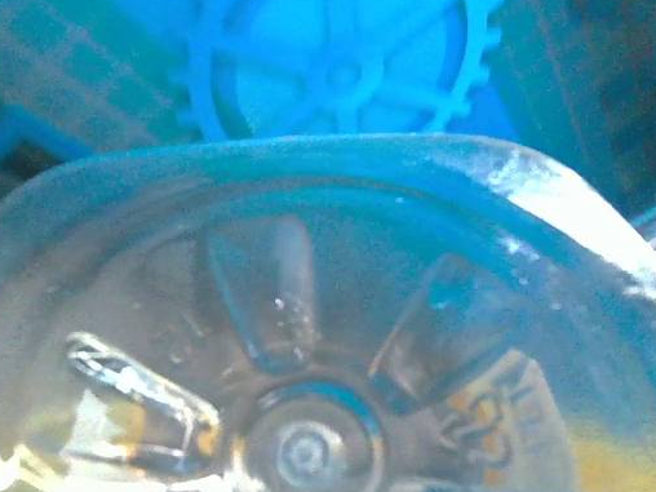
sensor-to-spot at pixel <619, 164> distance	65.6cm.
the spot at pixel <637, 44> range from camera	51.0cm.
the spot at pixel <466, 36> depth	43.8cm.
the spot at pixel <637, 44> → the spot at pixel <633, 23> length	2.9cm.
